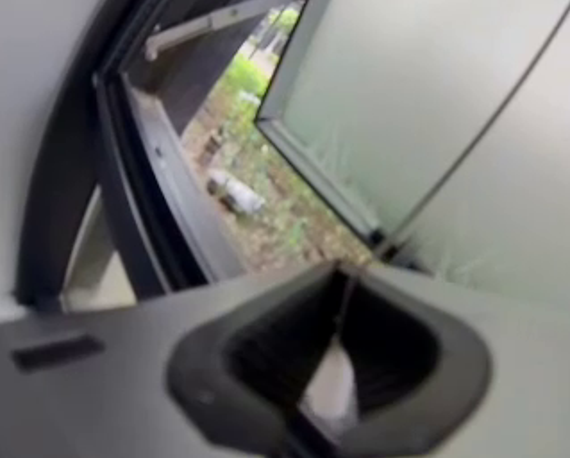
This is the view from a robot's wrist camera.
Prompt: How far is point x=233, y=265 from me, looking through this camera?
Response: 27.2 centimetres

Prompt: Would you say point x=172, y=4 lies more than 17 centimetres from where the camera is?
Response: Yes

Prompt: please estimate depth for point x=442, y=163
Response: 33.9 centimetres

